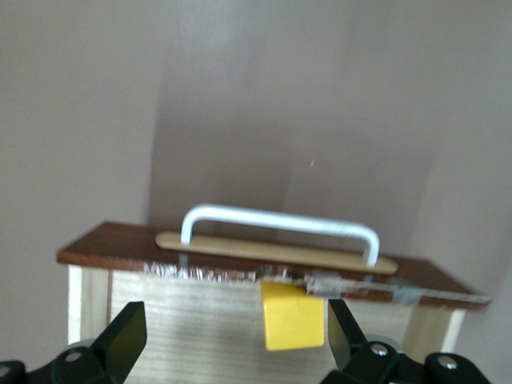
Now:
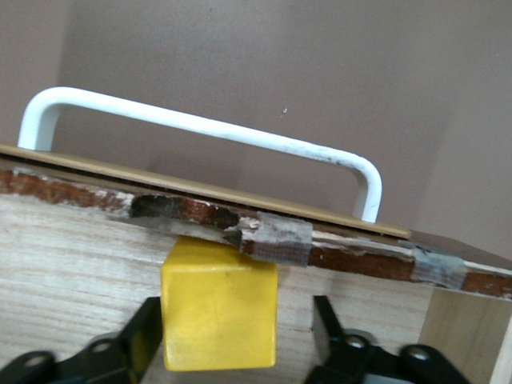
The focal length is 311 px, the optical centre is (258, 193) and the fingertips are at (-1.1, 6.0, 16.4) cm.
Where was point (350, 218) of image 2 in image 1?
[360, 263]
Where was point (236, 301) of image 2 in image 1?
[301, 316]
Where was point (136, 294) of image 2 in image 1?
[242, 309]
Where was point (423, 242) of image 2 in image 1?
[404, 274]
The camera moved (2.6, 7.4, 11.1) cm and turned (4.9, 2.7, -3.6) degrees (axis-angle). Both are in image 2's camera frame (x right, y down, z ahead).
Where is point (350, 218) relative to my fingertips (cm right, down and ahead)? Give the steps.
In image 1: (360, 263)
Lens distortion: small
Corrected for the turn = (360, 263) rotated by (-4.9, -2.7, 3.6) degrees = (341, 296)
Disparity in y = 296 - 218 = 78 px
Pixels from centre = 296 - 193 = 103 px
Depth = (focal length * move down - pixels from centre * move ahead) / disparity = (311 * 7.4 - 103 * 11.1) / 78 = (2301.4 - 1143.3) / 78 = 1158.1 / 78 = 14.8 cm
Right of the camera = (x - centre x) * depth / focal length = (350 - 258) * 14.8 / 311 = 4.4 cm
Down from the camera = (y - centre y) * depth / focal length = (218 - 193) * 14.8 / 311 = 1.2 cm
Offset = (right, down, depth) - fingertips = (4.4, 1.2, 14.8) - (-1.1, 6.0, 16.4) = (5.5, -4.8, -1.6) cm
Is that point where the fingertips would close? no
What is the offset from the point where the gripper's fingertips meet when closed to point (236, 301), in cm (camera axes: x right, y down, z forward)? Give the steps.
In image 1: (301, 316)
Lens distortion: small
Corrected for the turn = (301, 316) rotated by (-4.9, -2.7, 3.6) degrees = (279, 349)
Disparity in y = 349 - 301 = 48 px
Pixels from centre = 349 - 193 = 156 px
Depth = (focal length * move down - pixels from centre * move ahead) / disparity = (311 * 7.4 - 156 * 11.1) / 48 = (2301.4 - 1731.6) / 48 = 569.8 / 48 = 11.9 cm
Right of the camera = (x - centre x) * depth / focal length = (236 - 258) * 11.9 / 311 = -0.8 cm
Down from the camera = (y - centre y) * depth / focal length = (301 - 193) * 11.9 / 311 = 4.1 cm
Offset = (right, down, depth) - fingertips = (-0.8, 4.1, 11.9) - (-1.1, 6.0, 16.4) = (0.3, -1.9, -4.5) cm
Is that point where the fingertips would close? no
